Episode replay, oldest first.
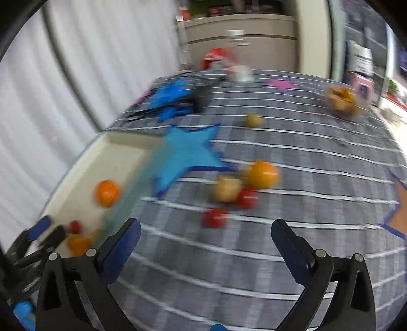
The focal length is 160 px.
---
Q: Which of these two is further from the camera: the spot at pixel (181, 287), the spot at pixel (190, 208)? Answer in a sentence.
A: I think the spot at pixel (190, 208).
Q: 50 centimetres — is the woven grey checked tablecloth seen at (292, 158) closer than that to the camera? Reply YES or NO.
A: YES.
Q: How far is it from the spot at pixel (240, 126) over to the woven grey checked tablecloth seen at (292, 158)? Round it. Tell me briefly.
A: About 10 centimetres apart.
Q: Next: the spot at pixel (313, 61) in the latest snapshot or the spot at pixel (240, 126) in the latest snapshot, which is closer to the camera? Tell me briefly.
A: Closer: the spot at pixel (240, 126) in the latest snapshot
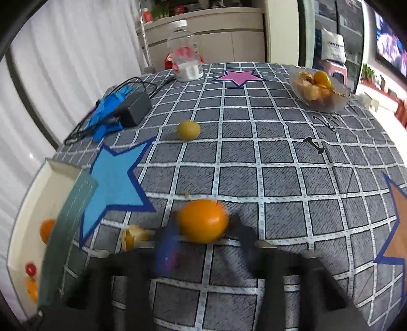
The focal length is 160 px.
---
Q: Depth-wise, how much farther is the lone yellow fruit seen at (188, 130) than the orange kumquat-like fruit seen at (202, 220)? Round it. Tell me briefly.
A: 8 centimetres farther.
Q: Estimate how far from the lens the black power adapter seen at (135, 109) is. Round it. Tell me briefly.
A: About 23 centimetres.
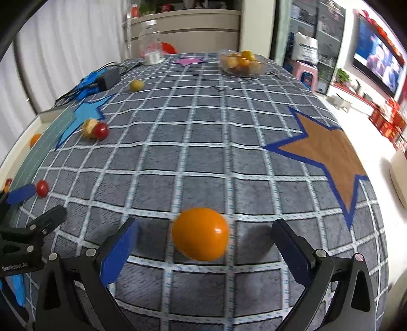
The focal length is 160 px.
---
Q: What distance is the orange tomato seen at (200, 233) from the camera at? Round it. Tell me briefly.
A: Maybe 8 centimetres.
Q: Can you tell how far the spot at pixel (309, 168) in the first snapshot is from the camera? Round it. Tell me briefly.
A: Approximately 17 centimetres.
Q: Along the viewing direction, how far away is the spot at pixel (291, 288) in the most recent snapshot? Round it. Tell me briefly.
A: Close to 8 centimetres.
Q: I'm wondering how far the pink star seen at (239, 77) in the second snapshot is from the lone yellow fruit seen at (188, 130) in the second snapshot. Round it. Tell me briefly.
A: Around 23 centimetres.
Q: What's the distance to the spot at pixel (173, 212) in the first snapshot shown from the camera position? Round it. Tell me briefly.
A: Maybe 18 centimetres.
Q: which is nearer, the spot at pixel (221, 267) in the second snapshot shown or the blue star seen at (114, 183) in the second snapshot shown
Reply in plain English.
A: Going with the spot at pixel (221, 267) in the second snapshot shown.
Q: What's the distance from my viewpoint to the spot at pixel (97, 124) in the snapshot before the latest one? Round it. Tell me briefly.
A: 23 centimetres.
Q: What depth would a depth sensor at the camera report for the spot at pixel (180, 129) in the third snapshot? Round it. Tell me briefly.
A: Approximately 18 centimetres.
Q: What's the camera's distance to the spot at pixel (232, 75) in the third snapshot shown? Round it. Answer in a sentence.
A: I'd say 30 centimetres.
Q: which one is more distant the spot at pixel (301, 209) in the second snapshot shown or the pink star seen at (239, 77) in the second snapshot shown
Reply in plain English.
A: Looks like the pink star seen at (239, 77) in the second snapshot shown.
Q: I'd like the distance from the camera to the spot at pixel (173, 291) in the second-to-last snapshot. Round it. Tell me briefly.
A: Roughly 9 centimetres.
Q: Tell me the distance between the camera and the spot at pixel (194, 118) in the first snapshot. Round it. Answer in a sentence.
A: The depth is 30 centimetres.
